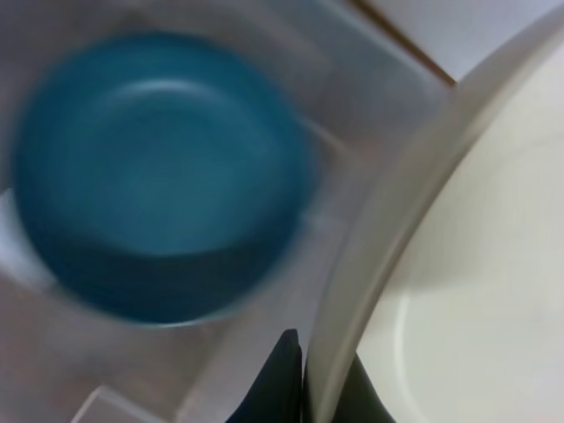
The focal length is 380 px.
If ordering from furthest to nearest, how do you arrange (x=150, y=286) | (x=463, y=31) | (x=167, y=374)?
(x=463, y=31) > (x=167, y=374) > (x=150, y=286)

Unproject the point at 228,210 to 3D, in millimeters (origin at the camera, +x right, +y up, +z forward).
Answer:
(-42, 1, 310)

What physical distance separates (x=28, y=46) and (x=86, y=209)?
151mm

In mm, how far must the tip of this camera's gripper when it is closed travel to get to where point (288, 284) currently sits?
245

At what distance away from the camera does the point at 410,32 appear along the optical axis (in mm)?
378

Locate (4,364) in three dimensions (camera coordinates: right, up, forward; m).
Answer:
(-0.208, -0.115, 0.296)

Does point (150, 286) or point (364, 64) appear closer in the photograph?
point (150, 286)

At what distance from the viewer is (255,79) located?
30.5 centimetres

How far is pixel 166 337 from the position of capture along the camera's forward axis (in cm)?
31.7

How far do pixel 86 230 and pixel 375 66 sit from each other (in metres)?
0.30

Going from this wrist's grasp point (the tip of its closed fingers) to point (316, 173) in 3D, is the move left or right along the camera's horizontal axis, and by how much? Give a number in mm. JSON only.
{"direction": "right", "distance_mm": 27}

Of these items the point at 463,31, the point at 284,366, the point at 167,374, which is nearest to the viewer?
the point at 284,366

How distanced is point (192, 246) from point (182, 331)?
0.245 ft

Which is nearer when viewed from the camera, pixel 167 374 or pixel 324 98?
pixel 167 374

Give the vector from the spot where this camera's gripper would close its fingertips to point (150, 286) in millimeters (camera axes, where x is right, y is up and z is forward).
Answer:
(-104, -22, 199)

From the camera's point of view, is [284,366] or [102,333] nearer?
[284,366]

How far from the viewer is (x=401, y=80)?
0.38 meters

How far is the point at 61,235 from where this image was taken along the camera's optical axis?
284 millimetres

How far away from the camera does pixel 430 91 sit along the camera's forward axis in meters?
0.38

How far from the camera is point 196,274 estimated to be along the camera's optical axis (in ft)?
0.99

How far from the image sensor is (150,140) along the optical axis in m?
0.31

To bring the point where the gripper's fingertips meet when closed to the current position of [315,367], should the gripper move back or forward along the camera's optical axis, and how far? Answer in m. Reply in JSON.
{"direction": "back", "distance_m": 0.023}

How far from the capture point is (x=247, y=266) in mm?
304

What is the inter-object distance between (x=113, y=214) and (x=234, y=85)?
138mm

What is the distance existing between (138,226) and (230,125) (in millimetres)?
108

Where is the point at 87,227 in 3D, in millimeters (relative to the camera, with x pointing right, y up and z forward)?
(-145, -12, 294)

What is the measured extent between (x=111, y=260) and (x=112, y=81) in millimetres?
135
